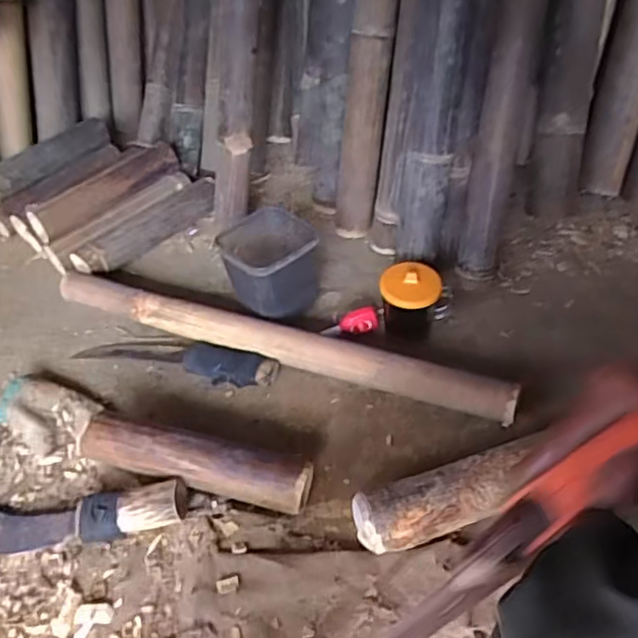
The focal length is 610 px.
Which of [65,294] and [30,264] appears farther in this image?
[30,264]

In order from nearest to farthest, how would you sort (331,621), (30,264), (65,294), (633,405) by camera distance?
(633,405) < (331,621) < (65,294) < (30,264)

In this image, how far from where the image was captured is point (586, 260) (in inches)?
35.88

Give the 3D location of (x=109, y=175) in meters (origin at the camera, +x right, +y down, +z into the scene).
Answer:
(-0.341, -0.233, 0.996)

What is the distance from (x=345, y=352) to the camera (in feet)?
2.440

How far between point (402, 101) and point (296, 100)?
1.225ft

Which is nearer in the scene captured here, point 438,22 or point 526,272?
point 438,22

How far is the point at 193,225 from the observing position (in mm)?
1024

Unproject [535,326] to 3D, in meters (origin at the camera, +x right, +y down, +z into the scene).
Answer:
(0.295, 0.010, 0.835)

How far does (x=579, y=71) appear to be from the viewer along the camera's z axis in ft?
3.029

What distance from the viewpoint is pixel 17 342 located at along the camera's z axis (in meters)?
0.880

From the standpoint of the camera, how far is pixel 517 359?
0.789 m

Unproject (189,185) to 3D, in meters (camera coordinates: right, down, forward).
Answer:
(-0.220, -0.226, 1.039)

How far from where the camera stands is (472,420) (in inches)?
28.70

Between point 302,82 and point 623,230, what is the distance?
612 mm

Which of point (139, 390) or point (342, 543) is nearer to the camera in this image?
point (342, 543)

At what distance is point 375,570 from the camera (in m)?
0.604

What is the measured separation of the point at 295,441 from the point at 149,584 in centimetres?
21.7

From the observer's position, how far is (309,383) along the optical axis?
2.584ft

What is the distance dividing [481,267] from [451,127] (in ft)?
0.637

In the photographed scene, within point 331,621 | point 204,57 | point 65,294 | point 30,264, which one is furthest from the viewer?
point 204,57

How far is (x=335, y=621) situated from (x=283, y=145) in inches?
35.27

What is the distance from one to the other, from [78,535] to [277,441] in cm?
23.2
